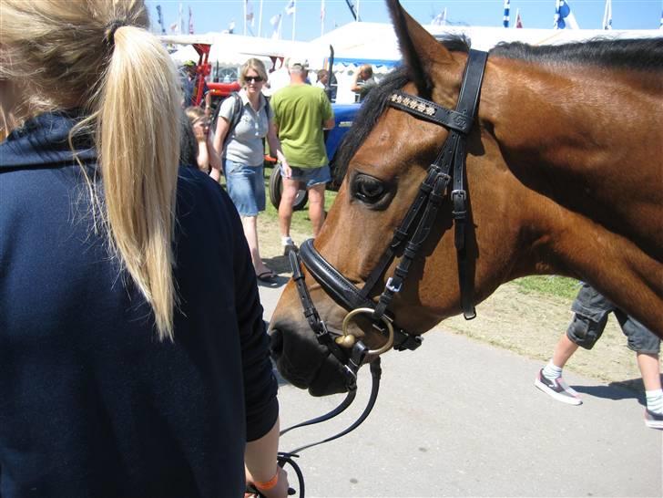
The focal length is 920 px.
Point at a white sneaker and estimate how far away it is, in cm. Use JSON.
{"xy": [557, 389], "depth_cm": 423.0}
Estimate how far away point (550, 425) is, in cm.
395.6
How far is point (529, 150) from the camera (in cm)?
224.3
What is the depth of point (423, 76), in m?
2.307
